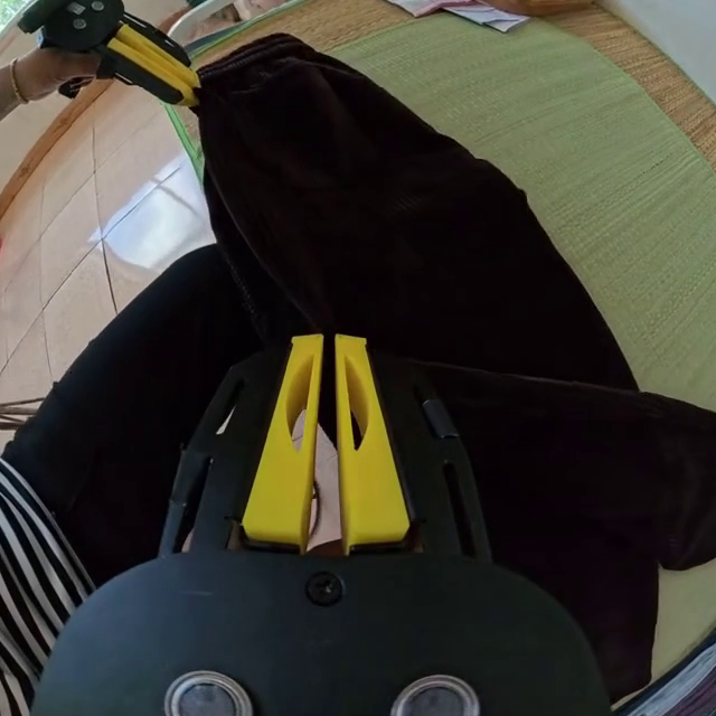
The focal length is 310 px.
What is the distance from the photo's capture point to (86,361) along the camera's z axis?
0.236 m

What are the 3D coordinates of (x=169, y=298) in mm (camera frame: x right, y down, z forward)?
(-190, -60, 276)

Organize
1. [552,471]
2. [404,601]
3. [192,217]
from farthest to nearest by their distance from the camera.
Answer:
[192,217] → [552,471] → [404,601]

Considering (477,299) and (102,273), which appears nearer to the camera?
(477,299)

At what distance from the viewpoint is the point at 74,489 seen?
0.197 metres

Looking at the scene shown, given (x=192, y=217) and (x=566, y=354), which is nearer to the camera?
(x=566, y=354)

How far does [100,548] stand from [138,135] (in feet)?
6.415

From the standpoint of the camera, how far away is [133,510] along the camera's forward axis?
23.3cm

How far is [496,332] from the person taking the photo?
0.750ft

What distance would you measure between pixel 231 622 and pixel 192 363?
0.286 metres

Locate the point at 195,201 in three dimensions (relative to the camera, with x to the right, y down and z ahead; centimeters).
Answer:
(-62.0, -60.9, 101.6)

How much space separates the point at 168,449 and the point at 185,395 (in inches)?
2.27

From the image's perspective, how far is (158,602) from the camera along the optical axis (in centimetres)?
3.8

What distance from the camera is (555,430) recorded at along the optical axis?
0.727 feet

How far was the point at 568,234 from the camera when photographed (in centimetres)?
27.7

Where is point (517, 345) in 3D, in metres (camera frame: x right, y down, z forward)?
(0.124, -0.009, 0.228)

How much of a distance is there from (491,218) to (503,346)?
0.351 ft

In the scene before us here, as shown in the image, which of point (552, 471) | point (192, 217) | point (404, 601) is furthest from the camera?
point (192, 217)

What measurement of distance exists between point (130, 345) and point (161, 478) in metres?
0.137

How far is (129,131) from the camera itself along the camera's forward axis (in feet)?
3.946

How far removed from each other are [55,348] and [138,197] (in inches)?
32.47

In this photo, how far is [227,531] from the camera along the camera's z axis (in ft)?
0.185
